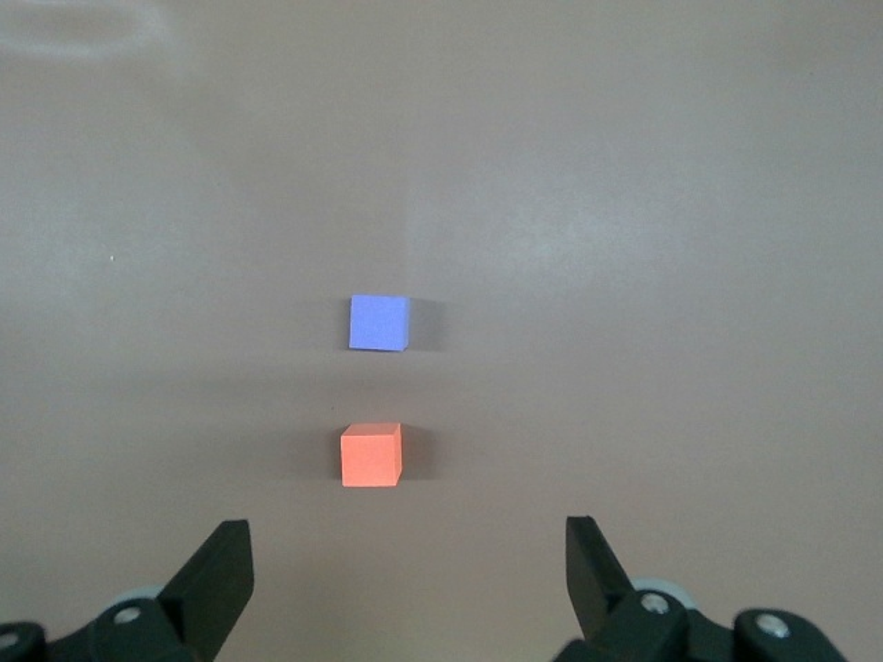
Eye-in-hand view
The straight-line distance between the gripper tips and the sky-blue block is 17.7 inches.
